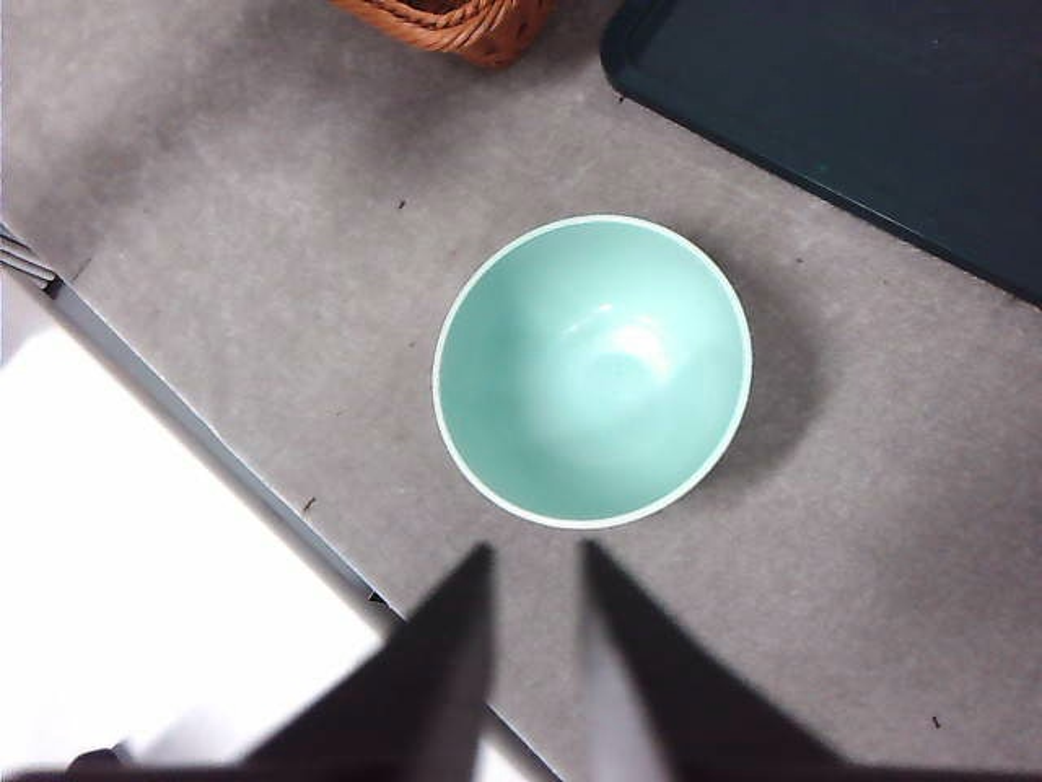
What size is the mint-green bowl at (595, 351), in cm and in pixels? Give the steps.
Physical size ≈ 12.2 cm
Edge pixels: (477, 487), (707, 256)
Size in pixels = √((707 − 477)² + (487 − 256)²) = 326 px
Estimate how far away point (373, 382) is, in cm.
36.5
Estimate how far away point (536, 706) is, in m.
0.303
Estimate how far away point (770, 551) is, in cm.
29.0
